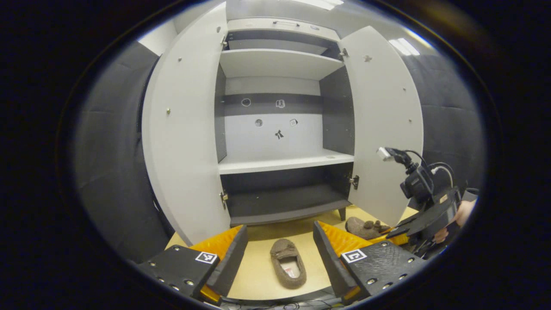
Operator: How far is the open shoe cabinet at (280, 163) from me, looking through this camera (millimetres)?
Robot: 411
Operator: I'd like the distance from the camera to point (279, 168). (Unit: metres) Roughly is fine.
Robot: 0.39
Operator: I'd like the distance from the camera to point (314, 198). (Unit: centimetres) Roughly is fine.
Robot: 52
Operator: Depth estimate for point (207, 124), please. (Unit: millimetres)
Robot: 288
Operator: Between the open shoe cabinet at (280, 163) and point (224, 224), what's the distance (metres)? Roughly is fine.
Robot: 0.26
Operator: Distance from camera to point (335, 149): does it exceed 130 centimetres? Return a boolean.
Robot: false
